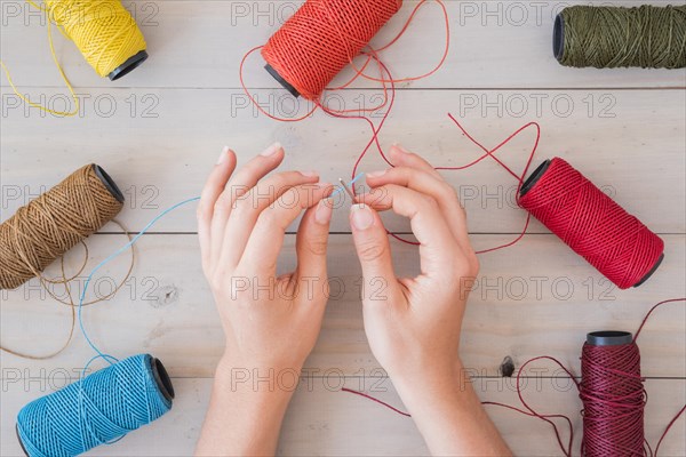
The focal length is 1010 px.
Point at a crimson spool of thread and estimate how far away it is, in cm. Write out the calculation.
Location: (591, 223)
Opposite edges: (531, 175), (653, 272)
Size in the image = √((653 - 531)² + (272 - 175)²) = 156 px
Actual size ≈ 10.5 cm
Distance = focal length · actual size / size in the image = 1010 · 10.5 / 156 = 68.0 cm
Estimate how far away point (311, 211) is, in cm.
65.7
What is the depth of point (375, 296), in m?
0.651
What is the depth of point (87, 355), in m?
0.704
